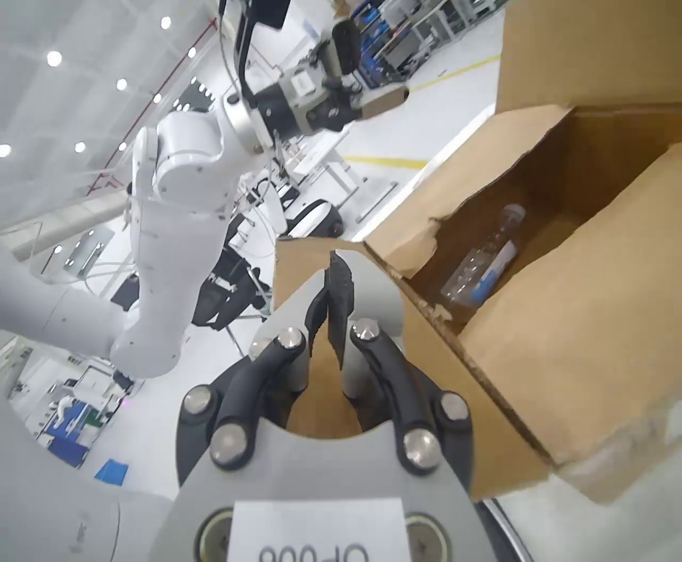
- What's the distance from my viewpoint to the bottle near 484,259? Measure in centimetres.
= 30.8
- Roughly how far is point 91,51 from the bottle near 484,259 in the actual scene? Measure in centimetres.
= 608.5
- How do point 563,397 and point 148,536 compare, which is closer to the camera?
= point 563,397
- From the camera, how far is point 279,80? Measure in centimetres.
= 26.0
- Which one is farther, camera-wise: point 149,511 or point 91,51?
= point 91,51
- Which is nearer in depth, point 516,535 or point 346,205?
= point 516,535
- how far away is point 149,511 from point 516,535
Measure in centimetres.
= 40.0
